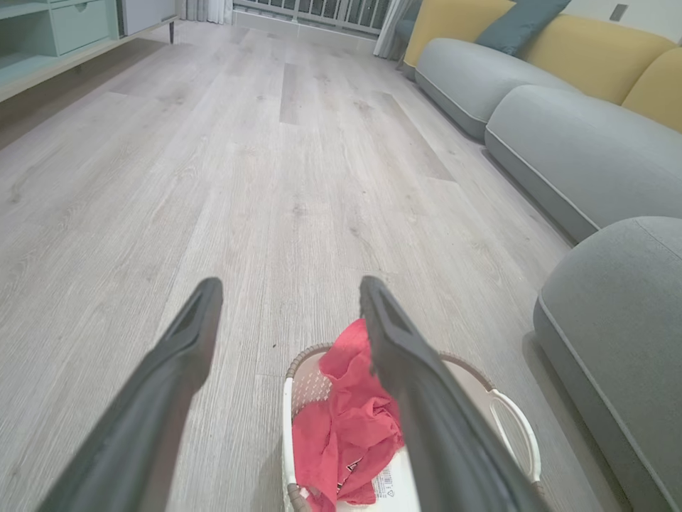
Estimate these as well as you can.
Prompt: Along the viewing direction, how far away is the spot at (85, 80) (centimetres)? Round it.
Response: 143 centimeters

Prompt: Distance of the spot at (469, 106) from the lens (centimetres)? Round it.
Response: 196 centimeters

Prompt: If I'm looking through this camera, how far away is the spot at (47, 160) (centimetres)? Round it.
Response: 91 centimeters

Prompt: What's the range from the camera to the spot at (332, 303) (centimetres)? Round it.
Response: 78 centimeters

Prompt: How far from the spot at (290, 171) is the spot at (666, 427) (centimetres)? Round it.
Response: 109 centimeters

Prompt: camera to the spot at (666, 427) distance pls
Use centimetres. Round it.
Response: 52 centimeters

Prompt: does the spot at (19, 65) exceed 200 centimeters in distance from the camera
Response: no

